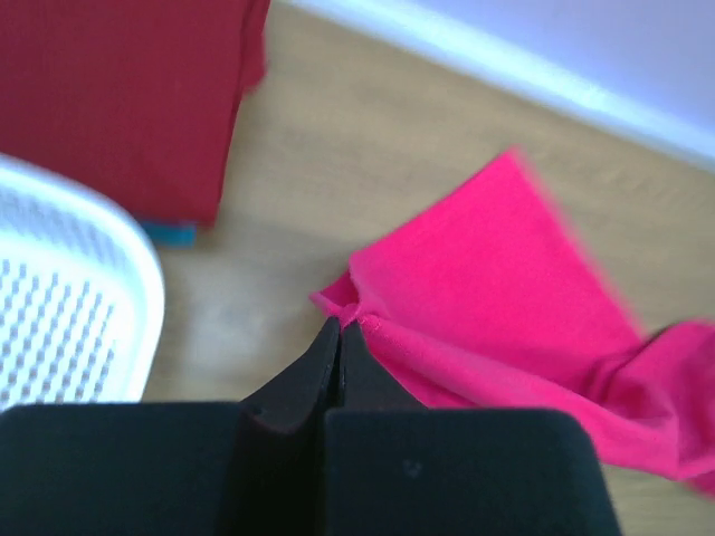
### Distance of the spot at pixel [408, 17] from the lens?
Approx. 470 mm

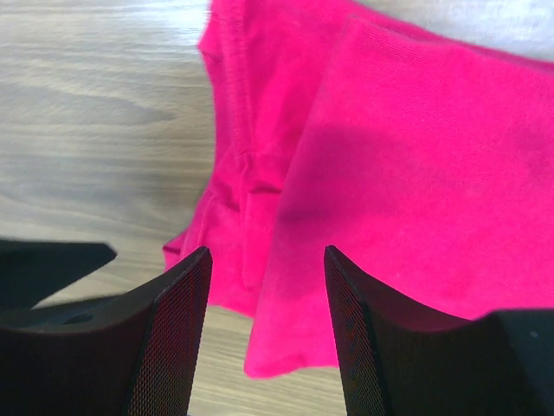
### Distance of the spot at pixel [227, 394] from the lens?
Approx. 327 mm

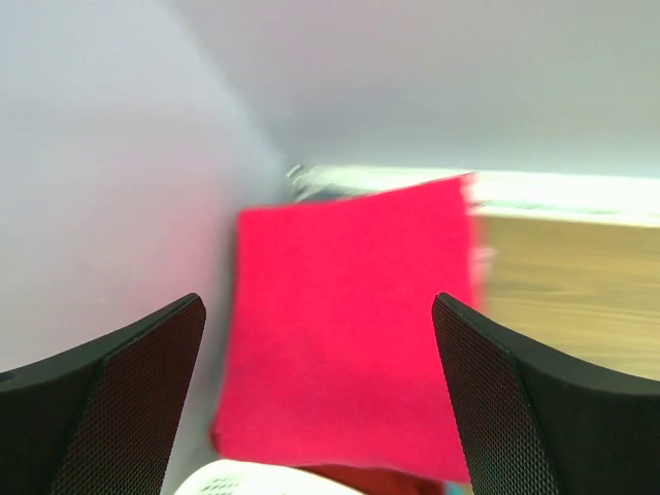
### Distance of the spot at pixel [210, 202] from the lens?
Approx. 372 mm

